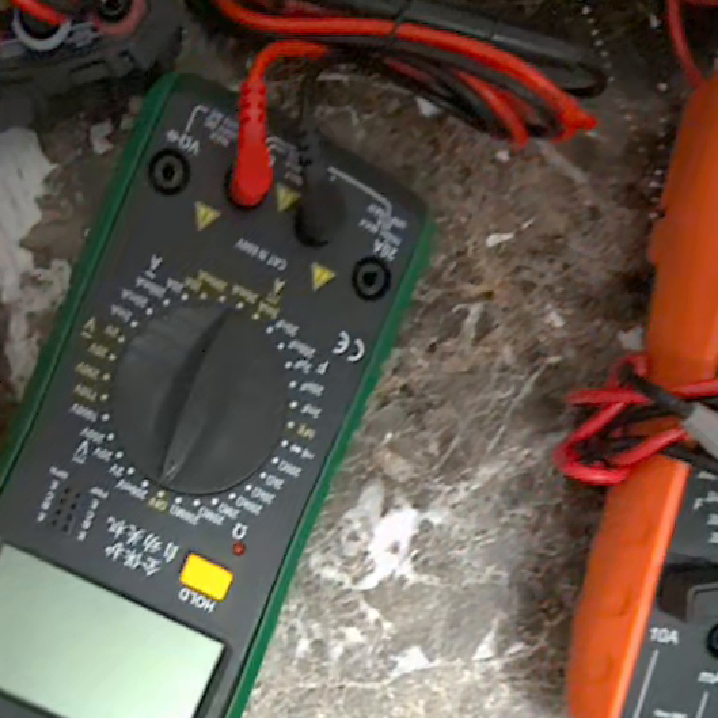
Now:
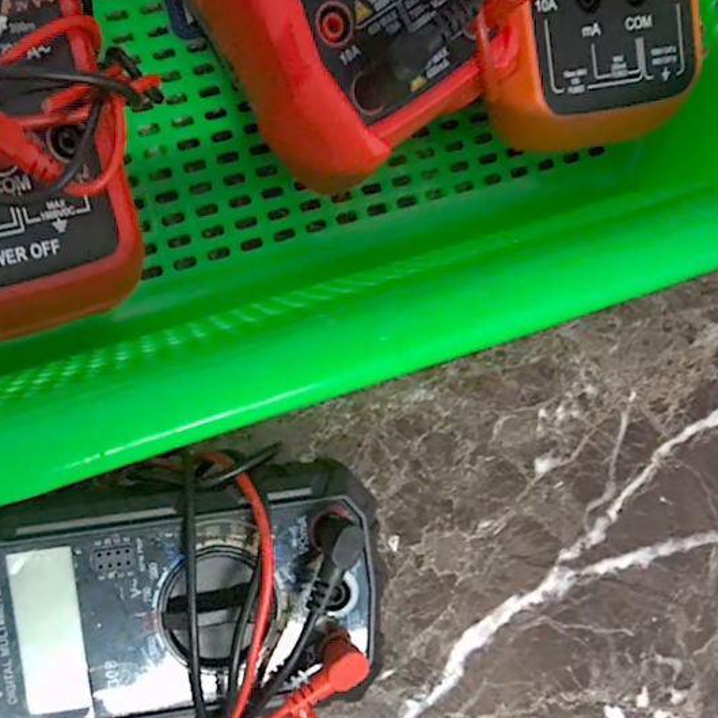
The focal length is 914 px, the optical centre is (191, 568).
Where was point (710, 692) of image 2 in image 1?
out of view
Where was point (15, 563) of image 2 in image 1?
out of view
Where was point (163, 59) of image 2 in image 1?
out of view
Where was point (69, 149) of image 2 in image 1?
out of view
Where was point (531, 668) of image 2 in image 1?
out of view
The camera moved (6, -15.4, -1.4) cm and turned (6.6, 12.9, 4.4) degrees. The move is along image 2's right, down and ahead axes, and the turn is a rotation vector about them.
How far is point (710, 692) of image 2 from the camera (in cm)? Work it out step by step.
In image 1: out of view, so can't triangulate
Depth ≈ 35.8 cm
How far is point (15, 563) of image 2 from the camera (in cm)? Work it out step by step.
In image 1: out of view, so can't triangulate
Depth ≈ 24.4 cm
